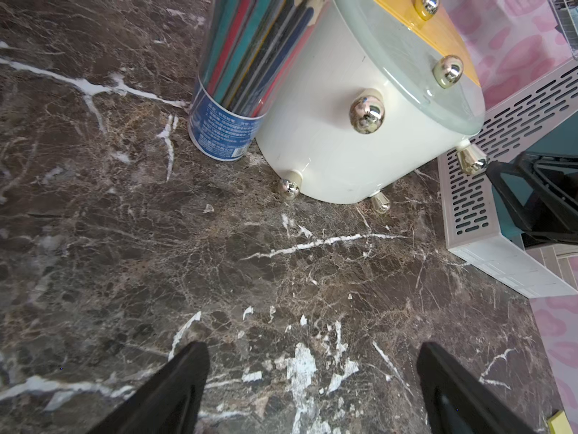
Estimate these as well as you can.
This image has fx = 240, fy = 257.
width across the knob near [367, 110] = 1 inch
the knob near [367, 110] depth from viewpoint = 6 inches
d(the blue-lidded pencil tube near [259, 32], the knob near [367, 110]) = 3 inches
